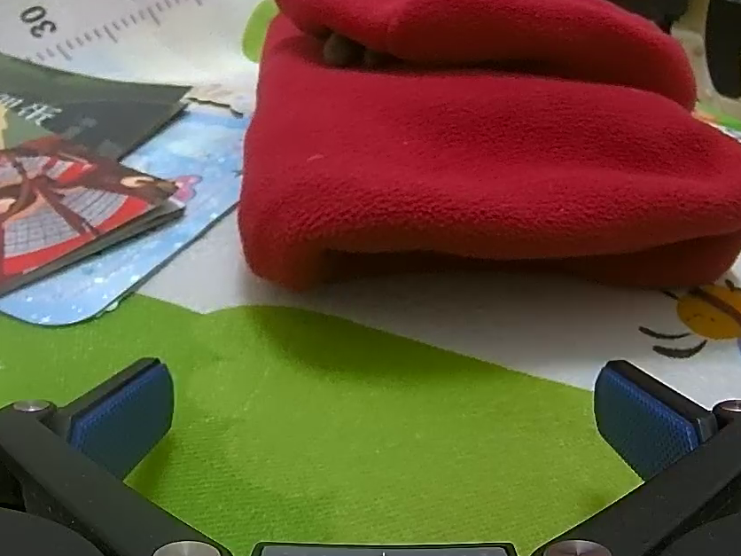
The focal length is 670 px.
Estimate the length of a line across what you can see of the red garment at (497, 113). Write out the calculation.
Actual size ≈ 17.6 cm
Opposite edges: (254, 115), (689, 112)
Size in the image = √((689 − 254)² + (115 − 112)²) = 435 px
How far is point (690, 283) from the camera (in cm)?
24.9
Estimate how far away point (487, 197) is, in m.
0.201
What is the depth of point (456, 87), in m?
0.252
